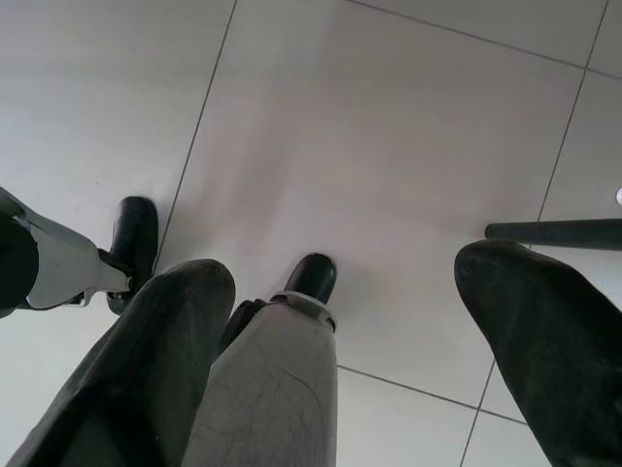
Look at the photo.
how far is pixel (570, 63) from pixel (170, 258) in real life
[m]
0.711 m

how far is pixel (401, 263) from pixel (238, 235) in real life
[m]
0.263 m

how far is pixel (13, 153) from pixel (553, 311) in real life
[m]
0.801 m

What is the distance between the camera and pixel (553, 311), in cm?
6.7 cm

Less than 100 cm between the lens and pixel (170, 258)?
yes

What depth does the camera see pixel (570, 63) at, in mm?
615 mm

